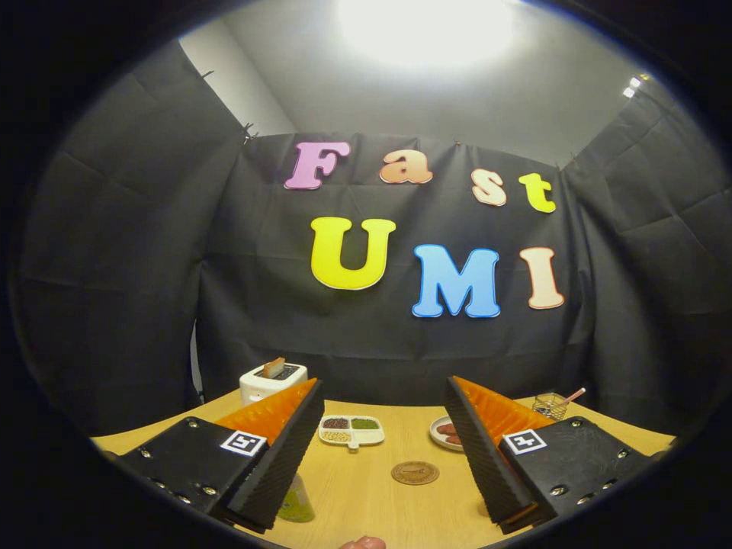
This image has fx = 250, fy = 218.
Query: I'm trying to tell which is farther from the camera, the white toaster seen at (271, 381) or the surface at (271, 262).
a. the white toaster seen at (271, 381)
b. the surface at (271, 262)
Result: b.
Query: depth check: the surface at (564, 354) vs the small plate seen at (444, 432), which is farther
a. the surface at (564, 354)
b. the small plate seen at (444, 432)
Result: a.
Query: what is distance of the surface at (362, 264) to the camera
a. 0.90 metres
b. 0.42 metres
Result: a.
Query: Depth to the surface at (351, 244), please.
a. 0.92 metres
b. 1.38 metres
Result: a.
